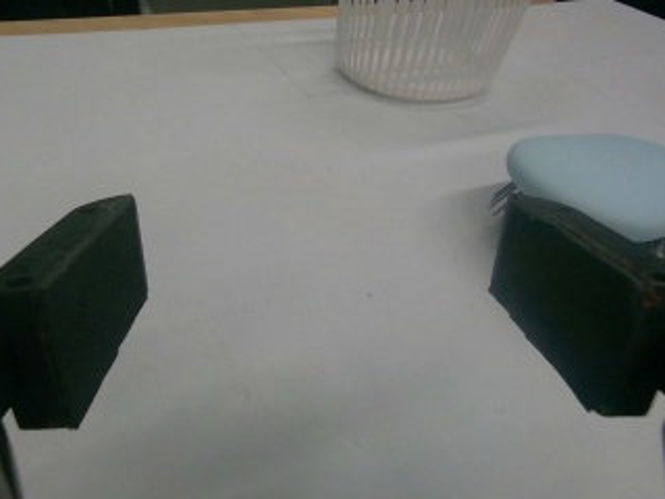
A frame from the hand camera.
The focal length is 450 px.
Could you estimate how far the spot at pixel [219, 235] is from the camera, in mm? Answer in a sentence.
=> From where the picture was taken, the spot at pixel [219, 235] is about 203 millimetres away.
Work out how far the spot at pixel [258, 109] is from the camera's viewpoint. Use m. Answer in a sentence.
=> From where the picture was taken, the spot at pixel [258, 109] is about 0.295 metres away.
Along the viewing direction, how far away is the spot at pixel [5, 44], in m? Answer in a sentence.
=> The range from the camera to the spot at pixel [5, 44] is 0.317 metres.
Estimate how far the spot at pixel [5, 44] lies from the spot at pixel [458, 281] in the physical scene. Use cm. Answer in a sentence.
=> A string stretched from the spot at pixel [458, 281] to the spot at pixel [5, 44] would measure 36.1 centimetres.
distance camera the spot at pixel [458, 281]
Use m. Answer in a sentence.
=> The spot at pixel [458, 281] appears at a camera distance of 0.204 metres.
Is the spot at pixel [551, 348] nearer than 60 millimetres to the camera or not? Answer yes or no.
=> No
